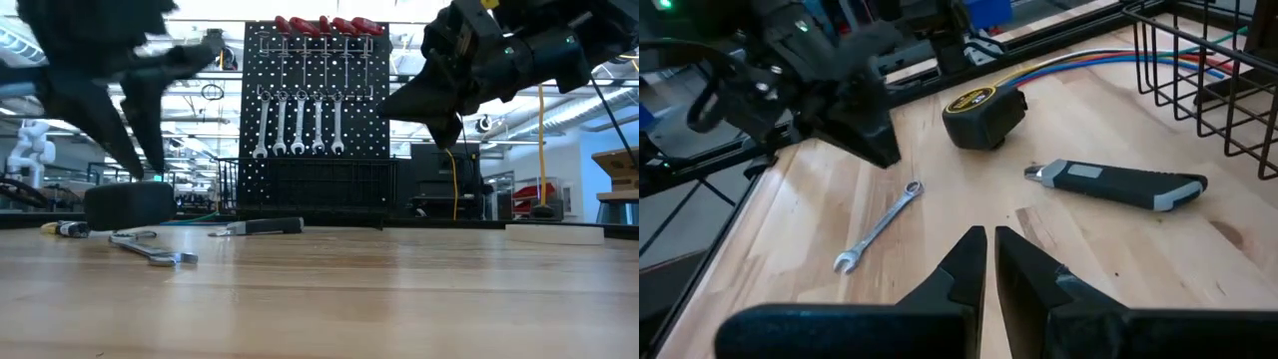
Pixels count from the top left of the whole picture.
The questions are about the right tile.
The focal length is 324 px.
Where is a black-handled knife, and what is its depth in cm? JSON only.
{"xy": [1122, 184], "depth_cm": 26.5}
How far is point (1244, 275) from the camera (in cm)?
20.6
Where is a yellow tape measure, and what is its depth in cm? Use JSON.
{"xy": [982, 113], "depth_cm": 34.4}
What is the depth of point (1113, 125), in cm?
35.6
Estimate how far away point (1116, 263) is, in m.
0.24
